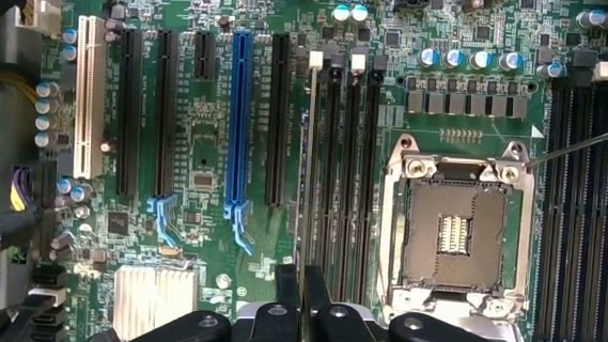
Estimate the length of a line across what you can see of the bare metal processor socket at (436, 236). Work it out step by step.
Real size ≈ 7.8 cm
Edge pixels: (379, 233), (530, 243)
Size in pixels = √((530 − 379)² + (243 − 233)²) = 151 px
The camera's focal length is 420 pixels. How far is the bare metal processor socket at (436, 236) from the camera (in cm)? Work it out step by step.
Depth = focal length × real size ÷ size in pixels = 420 × 7.8 ÷ 151 = 21.7 cm
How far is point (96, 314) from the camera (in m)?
0.240
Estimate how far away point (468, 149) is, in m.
0.220
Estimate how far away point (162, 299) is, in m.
0.229
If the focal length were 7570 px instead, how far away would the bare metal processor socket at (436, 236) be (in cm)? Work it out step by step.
Depth = focal length × real size ÷ size in pixels = 7570 × 7.8 ÷ 151 = 391.0 cm
